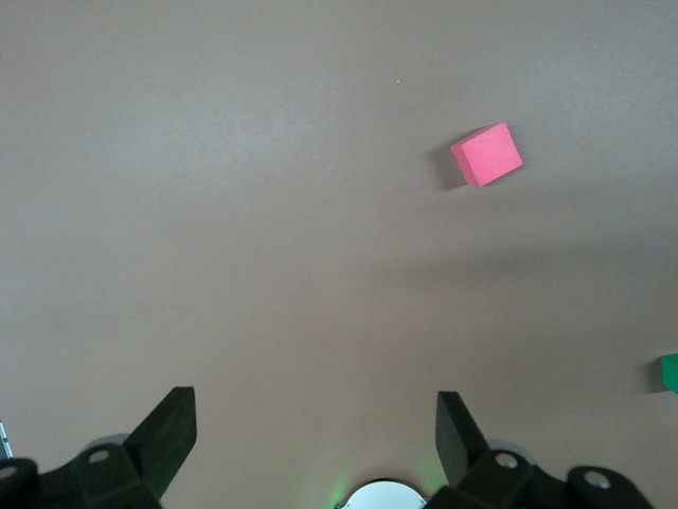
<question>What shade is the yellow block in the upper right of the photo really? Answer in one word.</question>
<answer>Pink</answer>
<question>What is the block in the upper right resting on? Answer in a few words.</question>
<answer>A plain greyish surface</answer>
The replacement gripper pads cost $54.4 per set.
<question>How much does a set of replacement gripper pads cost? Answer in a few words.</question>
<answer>$54.4 per set</answer>
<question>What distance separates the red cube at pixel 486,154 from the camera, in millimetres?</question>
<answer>511 millimeters.</answer>
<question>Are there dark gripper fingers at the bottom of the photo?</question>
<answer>Yes, there are</answer>
